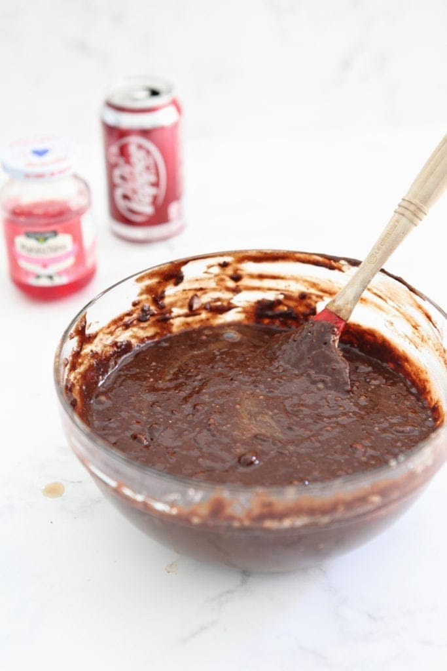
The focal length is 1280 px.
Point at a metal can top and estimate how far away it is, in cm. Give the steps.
Location: (140, 93)
Edge pixels: (106, 96), (173, 90)
Size in pixels = √((173 - 106)² + (96 - 90)²) = 67 px
Physical size ≈ 5.2 cm
Depth = focal length · physical size / size in pixels = 1280 · 5.2 / 67 = 99.3 cm
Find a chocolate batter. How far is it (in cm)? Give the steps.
Location: (257, 407)
Edge pixels: (86, 404), (431, 413)
Size in pixels = √((431 - 86)² + (413 - 404)²) = 345 px
Physical size ≈ 20.8 cm
Depth = focal length · physical size / size in pixels = 1280 · 20.8 / 345 = 77.2 cm
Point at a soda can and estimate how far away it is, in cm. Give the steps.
Location: (143, 158)
Edge pixels: (140, 76), (146, 240)
Size in pixels = √((146 - 140)² + (240 - 76)²) = 164 px
Physical size ≈ 12.7 cm
Depth = focal length · physical size / size in pixels = 1280 · 12.7 / 164 = 99.1 cm
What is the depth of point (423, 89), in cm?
120.1
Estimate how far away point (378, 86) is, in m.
1.180
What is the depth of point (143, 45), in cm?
111.4
